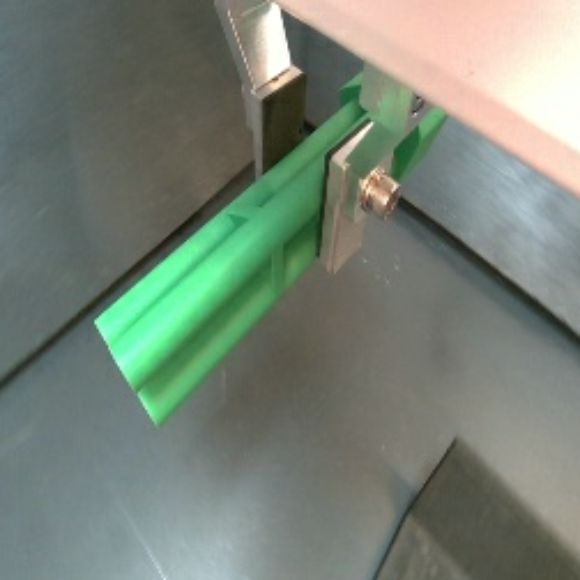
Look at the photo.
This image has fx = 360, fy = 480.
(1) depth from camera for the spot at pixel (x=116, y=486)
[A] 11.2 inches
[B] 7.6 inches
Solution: [B] 7.6 inches
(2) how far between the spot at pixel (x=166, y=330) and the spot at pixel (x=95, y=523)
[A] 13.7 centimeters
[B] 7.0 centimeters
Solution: [A] 13.7 centimeters
